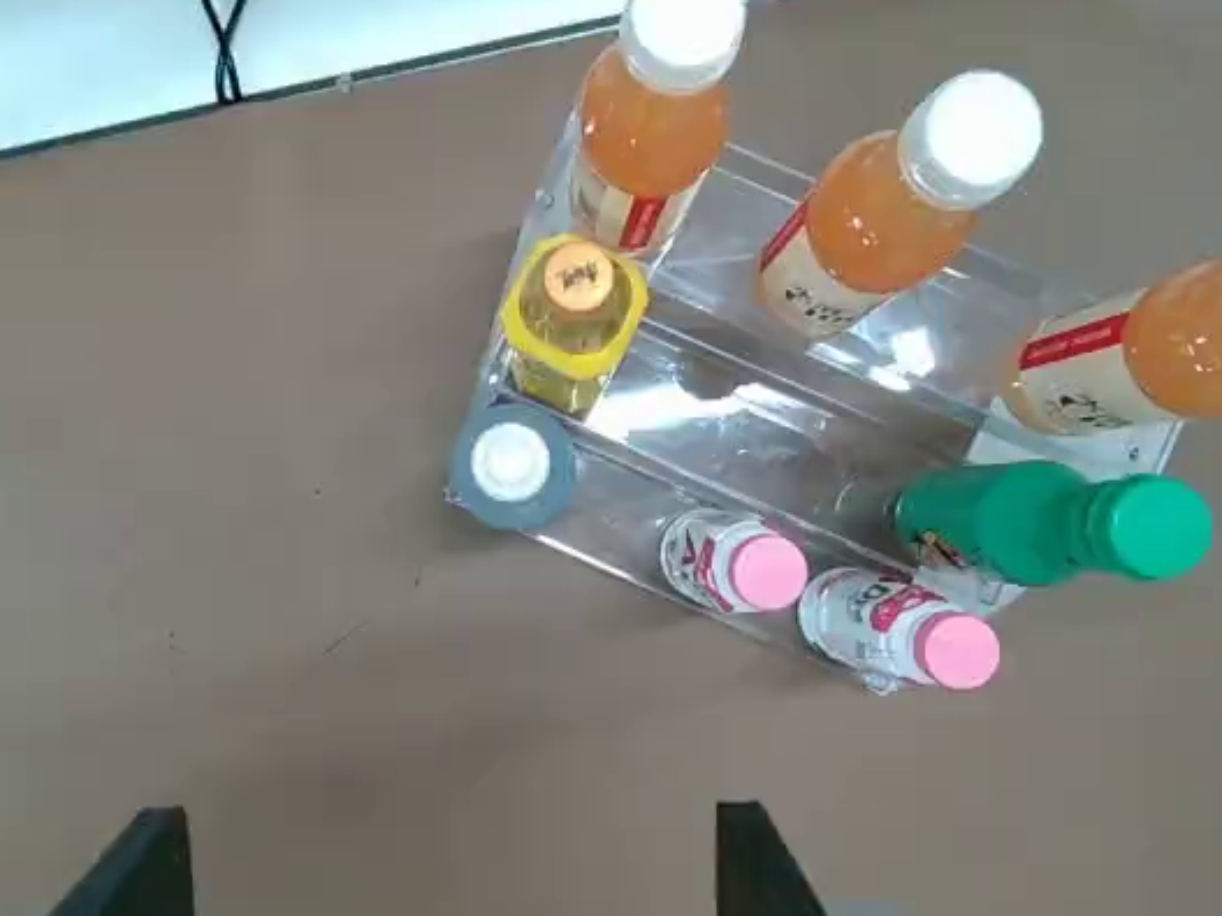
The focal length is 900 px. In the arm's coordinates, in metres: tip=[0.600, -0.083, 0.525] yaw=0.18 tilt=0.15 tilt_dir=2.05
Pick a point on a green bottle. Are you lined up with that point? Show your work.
Green bottle: pixel (1026, 520)
Where the gripper would land: (535, 589)
Error right in the image ~ 0.247 m
Error up in the image ~ 0.048 m
Image right, in the arm's axes = (cos(yaw), sin(yaw)) = (cos(0.18), sin(0.18)) = (0.984, 0.179)
Image up, in the arm's axes = (-sin(yaw), cos(yaw)) = (-0.179, 0.984)
Move = error right * image right + error up * image up = 0.247 * (0.984, 0.179) + 0.048 * (-0.179, 0.984) = (0.234, 0.091) m
New position = tip + move = (0.600, -0.083) + (0.234, 0.091) = (0.834, 0.008) m
Distance to move = sqrt(0.234**2 + 0.091**2) = 0.251 m
Lined up (within 0.02 m)? 0.251 >= 0.02, so no
